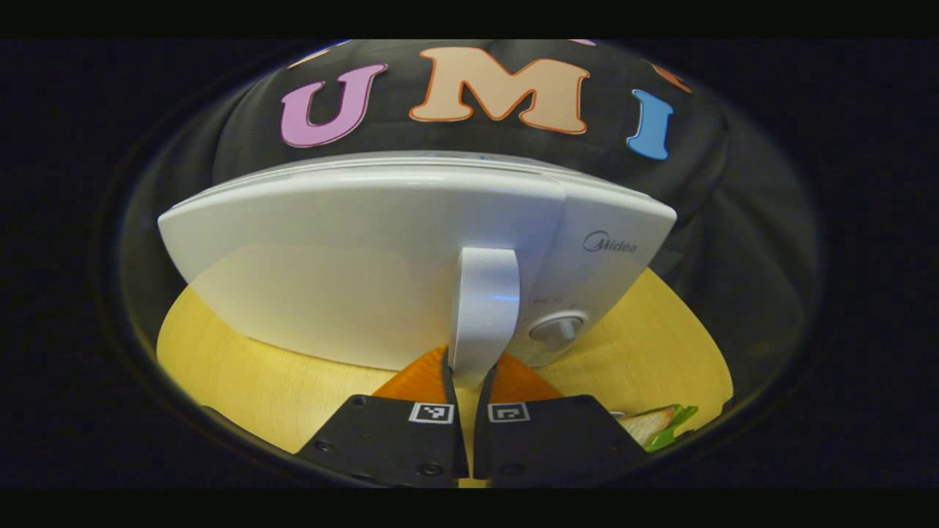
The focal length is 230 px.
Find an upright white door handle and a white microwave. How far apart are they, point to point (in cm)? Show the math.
Upright white door handle: at (484, 301), depth ~ 8.7 cm
White microwave: at (381, 242), depth ~ 9.8 cm
Difference across the image ~ 5.2 cm
Depth difference = 9.8 - 8.7 = 1.1 cm
Distance = sqrt(difference across the image**2 + depth difference**2) = sqrt(5.2**2 + 1.1**2) = 5.3 cm
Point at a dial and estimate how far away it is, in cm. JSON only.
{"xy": [559, 328], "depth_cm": 14.3}
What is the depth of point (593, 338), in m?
0.28
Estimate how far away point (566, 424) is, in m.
0.06
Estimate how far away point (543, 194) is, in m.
0.08
